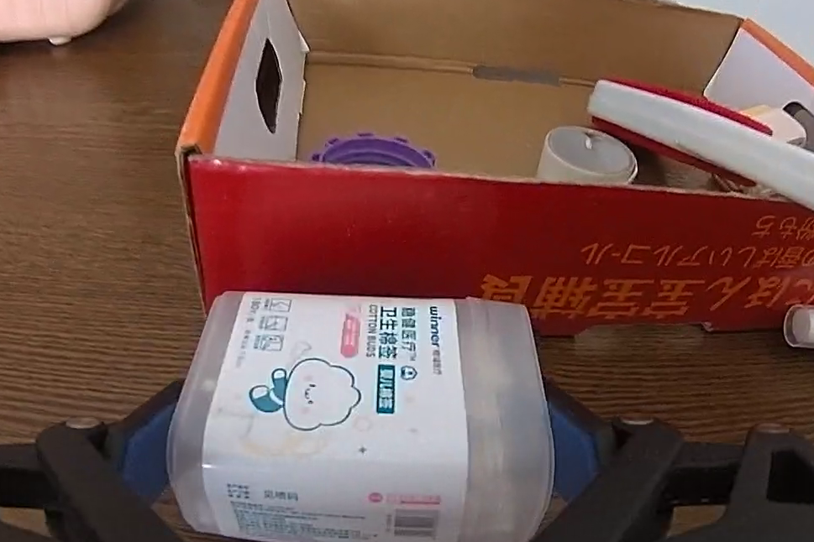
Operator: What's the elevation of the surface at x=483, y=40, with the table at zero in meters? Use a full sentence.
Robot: Measured up from the table, the surface at x=483, y=40 is at 0.025m.
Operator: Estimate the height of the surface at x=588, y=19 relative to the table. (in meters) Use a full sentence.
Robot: The surface at x=588, y=19 is 0.048m above the table.
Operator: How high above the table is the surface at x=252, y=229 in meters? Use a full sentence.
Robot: The surface at x=252, y=229 is 0.050m above the table.
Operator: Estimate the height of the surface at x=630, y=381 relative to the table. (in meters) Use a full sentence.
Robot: Relative to the table, the height of the surface at x=630, y=381 is 0.000m.
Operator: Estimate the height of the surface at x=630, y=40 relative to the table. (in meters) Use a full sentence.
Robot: The surface at x=630, y=40 is 0.038m above the table.
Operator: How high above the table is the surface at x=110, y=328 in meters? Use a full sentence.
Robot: Measured up from the table, the surface at x=110, y=328 is at 0.000m.
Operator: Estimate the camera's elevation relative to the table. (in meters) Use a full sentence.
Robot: The camera is 0.161m above the table.
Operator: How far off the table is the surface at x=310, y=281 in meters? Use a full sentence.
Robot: The surface at x=310, y=281 is 0.029m above the table.
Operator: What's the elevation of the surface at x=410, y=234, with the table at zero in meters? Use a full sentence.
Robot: The surface at x=410, y=234 is 0.050m above the table.
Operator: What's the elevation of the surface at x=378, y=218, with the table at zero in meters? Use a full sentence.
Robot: The surface at x=378, y=218 is 0.056m above the table.
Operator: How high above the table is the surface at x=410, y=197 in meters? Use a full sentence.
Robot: Measured up from the table, the surface at x=410, y=197 is at 0.064m.
